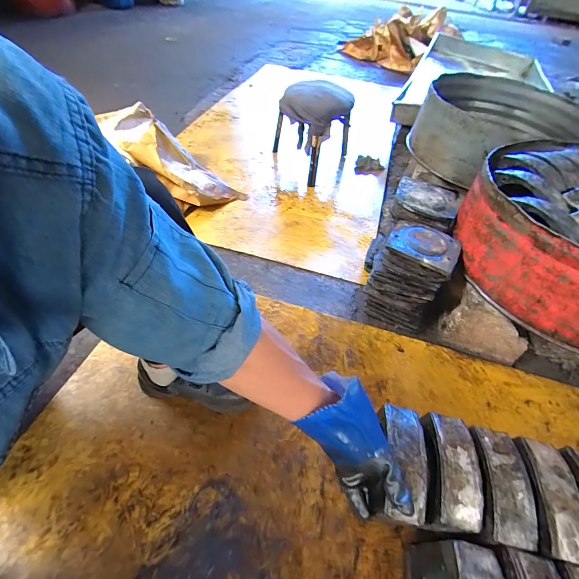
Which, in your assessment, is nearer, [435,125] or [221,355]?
[221,355]

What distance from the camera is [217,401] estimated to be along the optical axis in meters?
0.679

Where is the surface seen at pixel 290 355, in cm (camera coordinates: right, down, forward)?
(0.2, 9.0, 42.0)

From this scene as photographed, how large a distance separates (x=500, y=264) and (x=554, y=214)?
12.5 centimetres

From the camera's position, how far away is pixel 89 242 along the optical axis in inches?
8.61

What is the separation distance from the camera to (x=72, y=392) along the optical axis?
2.267ft

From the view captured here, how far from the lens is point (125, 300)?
25.4 cm

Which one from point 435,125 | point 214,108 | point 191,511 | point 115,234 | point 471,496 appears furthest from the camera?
point 214,108

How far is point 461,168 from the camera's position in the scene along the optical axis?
0.953 meters

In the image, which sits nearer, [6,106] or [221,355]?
[6,106]

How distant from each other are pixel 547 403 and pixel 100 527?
0.992m

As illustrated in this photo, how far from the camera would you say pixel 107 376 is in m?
0.723

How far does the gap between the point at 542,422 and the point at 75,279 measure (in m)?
0.953

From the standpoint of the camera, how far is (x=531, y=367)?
853mm

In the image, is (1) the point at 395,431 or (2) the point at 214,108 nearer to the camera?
(1) the point at 395,431

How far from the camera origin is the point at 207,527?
22.05 inches

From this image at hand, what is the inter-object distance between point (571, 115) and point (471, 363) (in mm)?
956

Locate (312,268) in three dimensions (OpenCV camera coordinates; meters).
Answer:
(0.075, -0.069, 1.003)

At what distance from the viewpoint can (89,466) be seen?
60.7 centimetres

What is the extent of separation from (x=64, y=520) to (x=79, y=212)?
0.636m

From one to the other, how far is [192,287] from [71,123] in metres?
0.155

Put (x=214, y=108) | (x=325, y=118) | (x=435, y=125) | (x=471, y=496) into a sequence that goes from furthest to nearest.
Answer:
(x=214, y=108) > (x=325, y=118) > (x=435, y=125) > (x=471, y=496)

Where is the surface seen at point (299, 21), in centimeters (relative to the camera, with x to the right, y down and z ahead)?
(5.9, -153.9, 177.8)
